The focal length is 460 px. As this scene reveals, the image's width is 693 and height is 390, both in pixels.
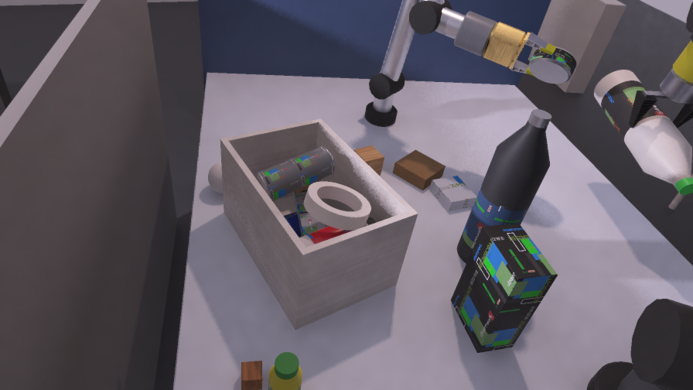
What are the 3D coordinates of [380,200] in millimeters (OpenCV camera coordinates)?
(57, 10, 763)

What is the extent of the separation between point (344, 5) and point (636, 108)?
78.7cm

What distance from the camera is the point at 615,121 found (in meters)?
0.972

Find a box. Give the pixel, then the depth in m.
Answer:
(418, 169), 1.042 m

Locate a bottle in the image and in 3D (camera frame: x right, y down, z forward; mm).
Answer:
(510,180), at (263, -23, 740)

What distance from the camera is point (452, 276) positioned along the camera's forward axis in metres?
0.844

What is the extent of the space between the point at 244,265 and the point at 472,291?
15.19 inches

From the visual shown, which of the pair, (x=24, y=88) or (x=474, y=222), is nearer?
(x=24, y=88)

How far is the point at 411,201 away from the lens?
3.280 ft

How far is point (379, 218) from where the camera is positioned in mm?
782

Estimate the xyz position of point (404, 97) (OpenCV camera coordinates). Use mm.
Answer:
(176, -295, 1387)

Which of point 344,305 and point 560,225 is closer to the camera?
point 344,305

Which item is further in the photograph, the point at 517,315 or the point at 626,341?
the point at 626,341

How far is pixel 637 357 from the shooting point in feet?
1.988

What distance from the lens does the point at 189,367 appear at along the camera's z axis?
25.41 inches

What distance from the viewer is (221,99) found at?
1.234 meters

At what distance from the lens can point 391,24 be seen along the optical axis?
4.434 feet

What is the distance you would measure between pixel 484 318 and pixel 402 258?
6.18 inches

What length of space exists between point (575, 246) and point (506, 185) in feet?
1.059
